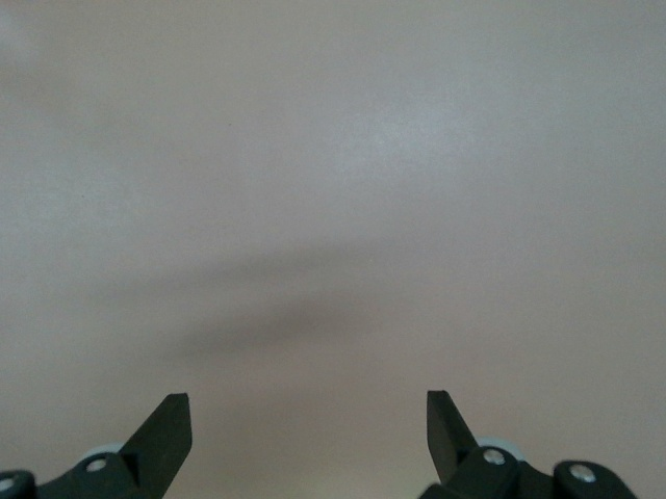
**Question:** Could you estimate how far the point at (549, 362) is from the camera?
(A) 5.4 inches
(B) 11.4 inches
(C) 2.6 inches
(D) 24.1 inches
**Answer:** D

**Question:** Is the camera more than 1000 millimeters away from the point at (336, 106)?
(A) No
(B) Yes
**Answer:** A

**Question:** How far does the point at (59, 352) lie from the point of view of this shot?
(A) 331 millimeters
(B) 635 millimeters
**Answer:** B

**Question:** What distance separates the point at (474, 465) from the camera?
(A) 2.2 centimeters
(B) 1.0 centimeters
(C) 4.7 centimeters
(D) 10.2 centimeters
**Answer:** D

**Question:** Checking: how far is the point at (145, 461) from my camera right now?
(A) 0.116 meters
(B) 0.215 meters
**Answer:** A

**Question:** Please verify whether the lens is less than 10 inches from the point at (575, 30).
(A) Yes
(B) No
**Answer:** B

